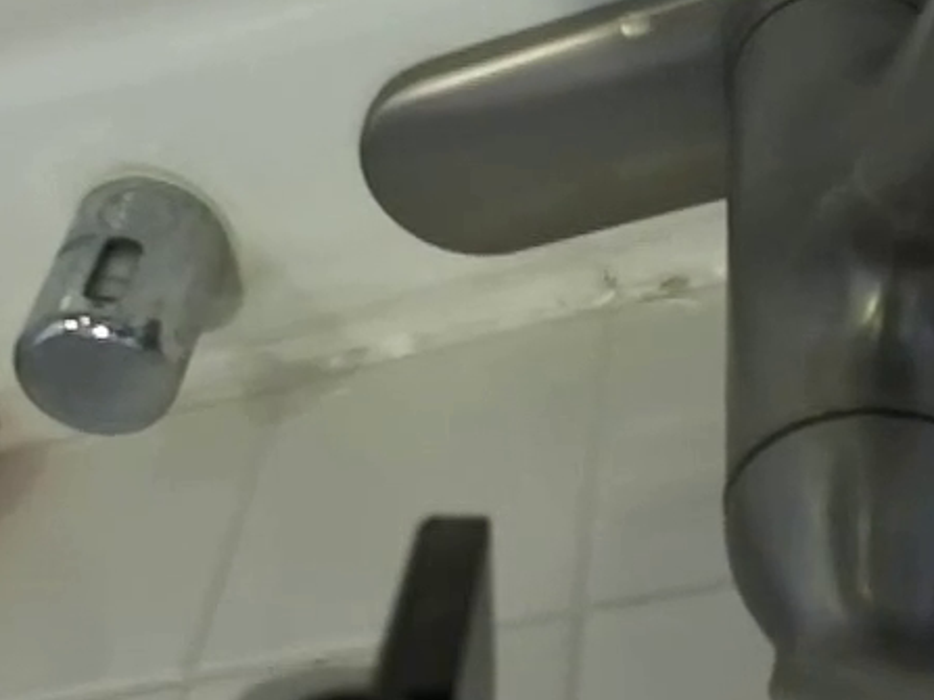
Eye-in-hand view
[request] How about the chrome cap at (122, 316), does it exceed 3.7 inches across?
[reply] no
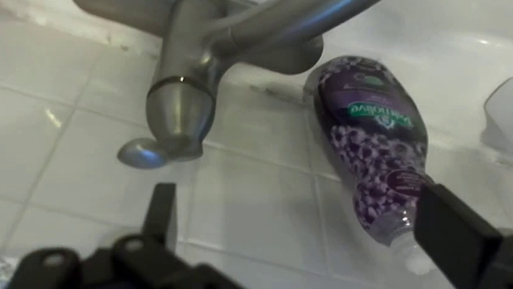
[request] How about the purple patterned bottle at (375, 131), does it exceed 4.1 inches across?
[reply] no
